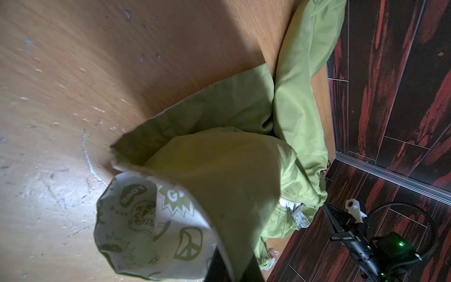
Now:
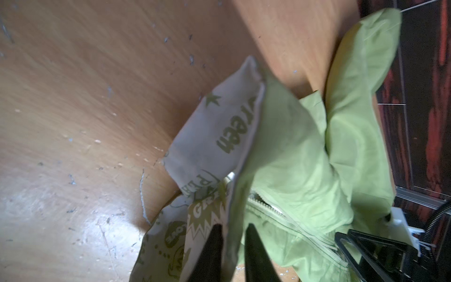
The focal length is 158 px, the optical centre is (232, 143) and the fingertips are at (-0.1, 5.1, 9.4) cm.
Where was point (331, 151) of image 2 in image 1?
[276, 119]
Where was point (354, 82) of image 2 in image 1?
[298, 56]
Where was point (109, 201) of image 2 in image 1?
[50, 158]
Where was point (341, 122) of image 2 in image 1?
[285, 93]
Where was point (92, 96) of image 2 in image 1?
[5, 48]
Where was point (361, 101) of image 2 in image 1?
[302, 76]
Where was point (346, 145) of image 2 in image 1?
[287, 114]
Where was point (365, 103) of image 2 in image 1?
[305, 78]
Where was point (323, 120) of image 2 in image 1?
[271, 91]
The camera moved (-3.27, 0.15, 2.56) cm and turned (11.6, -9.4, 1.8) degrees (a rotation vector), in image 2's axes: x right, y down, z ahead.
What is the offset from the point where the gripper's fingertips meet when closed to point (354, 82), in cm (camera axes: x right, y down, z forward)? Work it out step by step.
Same point in image 1: (298, 56)
Lens distortion: small
With the camera's turn undone = (298, 56) rotated by (-11.6, 9.4, -1.8) degrees = (321, 87)
Parallax in x = 321 - 354 = -33 px
Pixels from centre = 321 - 232 = 89 px
Depth = (focal length × move right - pixels from centre × move ahead) / parallax = (158 × (-3.27) - 89 × 2.56) / (-33) = (-516.66 - 227.84) / (-33) = -744.5 / (-33) = 22.6 cm
Right of the camera ≈ 17.4 cm
Down from the camera ≈ -8.3 cm
Offset = (right, down, depth) - fingertips = (17.4, -8.3, 22.6) - (-0.1, 5.1, 9.4) = (17.5, -13.4, 13.2) cm
Between the fingers? no
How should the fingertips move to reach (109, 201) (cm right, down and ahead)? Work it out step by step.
Same point in image 1: (50, 158)
Lens distortion: small
With the camera's turn undone = (50, 158) rotated by (-11.6, 9.4, -1.8) degrees = (97, 191)
Parallax in x = 97 - 109 = -12 px
Pixels from centre = 97 - 232 = -135 px
Depth = (focal length × move right - pixels from centre × move ahead) / parallax = (158 × (-3.27) - (-135) × 2.56) / (-12) = (-516.66 - (-345.6)) / (-12) = -171.06 / (-12) = 14.3 cm
Right of the camera ≈ -11.2 cm
Down from the camera ≈ 4.8 cm
Offset = (right, down, depth) - fingertips = (-11.2, 4.8, 14.3) - (-0.1, 5.1, 9.4) = (-11.1, -0.3, 4.9) cm
Between the fingers? no
